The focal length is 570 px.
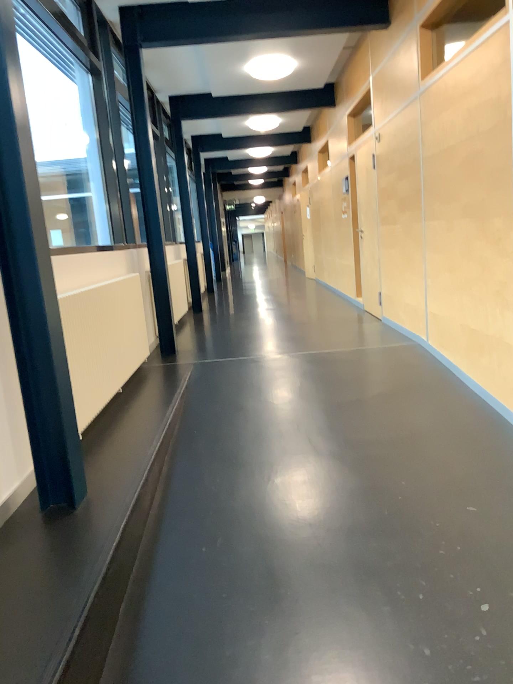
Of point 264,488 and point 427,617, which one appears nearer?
point 427,617

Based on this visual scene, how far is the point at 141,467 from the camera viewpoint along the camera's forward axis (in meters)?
2.82

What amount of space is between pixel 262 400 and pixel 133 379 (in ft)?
3.55

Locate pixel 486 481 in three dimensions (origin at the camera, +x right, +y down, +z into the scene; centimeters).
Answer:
(111, 71, 273)

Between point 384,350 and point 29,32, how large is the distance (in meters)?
3.51

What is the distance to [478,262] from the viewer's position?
11.8 ft

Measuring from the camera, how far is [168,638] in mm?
1932

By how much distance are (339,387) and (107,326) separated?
1693 mm

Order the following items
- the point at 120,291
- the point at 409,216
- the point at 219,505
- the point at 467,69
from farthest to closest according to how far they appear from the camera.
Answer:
the point at 409,216
the point at 120,291
the point at 467,69
the point at 219,505

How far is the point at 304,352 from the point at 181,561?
2812 mm

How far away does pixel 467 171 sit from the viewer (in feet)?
11.9

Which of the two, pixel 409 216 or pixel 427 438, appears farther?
pixel 409 216

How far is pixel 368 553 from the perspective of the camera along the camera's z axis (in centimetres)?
229

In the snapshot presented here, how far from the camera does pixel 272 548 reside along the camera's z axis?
237cm

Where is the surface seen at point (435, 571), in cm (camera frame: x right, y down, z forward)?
(68, 90, 214)

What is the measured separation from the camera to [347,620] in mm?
1943

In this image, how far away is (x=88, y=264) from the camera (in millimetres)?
3920

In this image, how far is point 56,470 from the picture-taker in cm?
243

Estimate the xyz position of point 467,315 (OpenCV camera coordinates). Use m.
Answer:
(1.44, -0.13, 3.85)

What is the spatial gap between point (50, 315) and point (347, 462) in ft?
5.58

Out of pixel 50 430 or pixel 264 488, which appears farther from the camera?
pixel 264 488

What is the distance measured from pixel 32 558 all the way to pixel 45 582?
0.62 ft

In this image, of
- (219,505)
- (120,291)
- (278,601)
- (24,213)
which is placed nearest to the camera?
(278,601)
